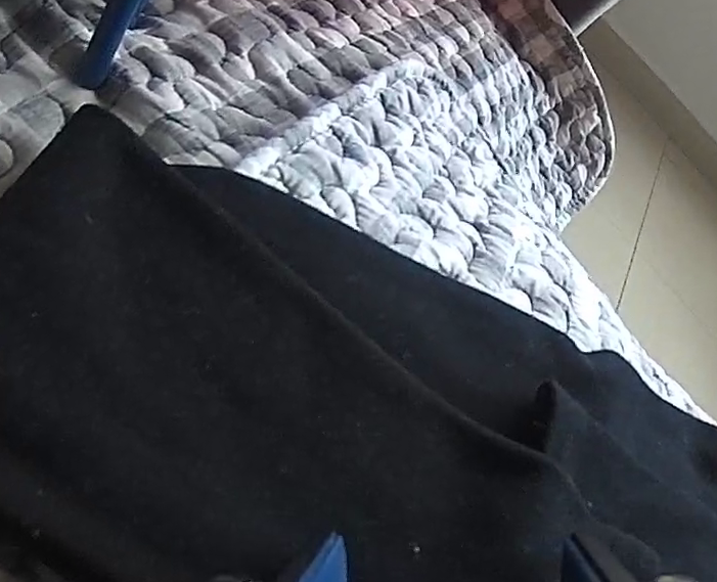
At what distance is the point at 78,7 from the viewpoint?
250mm

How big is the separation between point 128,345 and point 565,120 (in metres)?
0.44

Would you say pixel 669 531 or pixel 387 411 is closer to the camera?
pixel 387 411

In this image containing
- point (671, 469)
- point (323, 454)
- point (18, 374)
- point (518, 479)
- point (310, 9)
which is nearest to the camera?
point (18, 374)

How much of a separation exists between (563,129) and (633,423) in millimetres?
326

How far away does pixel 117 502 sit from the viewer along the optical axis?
0.476ft

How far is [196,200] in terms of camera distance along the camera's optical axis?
202mm

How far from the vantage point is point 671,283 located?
4.683 feet

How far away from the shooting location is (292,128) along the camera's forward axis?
0.26 m

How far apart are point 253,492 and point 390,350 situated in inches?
2.53

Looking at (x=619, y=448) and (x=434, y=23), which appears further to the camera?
(x=434, y=23)

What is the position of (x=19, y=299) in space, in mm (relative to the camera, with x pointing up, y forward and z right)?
(0, 160, -76)

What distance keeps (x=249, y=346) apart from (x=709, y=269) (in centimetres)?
163.0

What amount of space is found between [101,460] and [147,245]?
6.4 centimetres

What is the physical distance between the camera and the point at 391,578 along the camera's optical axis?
17.0 centimetres

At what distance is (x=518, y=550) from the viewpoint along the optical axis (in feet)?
0.63

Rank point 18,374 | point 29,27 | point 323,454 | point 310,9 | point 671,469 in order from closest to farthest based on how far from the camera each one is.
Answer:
point 18,374, point 323,454, point 29,27, point 671,469, point 310,9

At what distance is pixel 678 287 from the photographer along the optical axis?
4.689ft

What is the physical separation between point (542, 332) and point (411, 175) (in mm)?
85

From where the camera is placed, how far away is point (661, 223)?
1561mm

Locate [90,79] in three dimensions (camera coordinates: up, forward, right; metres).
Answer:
(0.070, 0.232, -0.088)

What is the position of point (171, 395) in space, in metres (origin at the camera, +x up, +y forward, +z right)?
(-0.023, 0.169, -0.043)

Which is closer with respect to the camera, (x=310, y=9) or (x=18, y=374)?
(x=18, y=374)
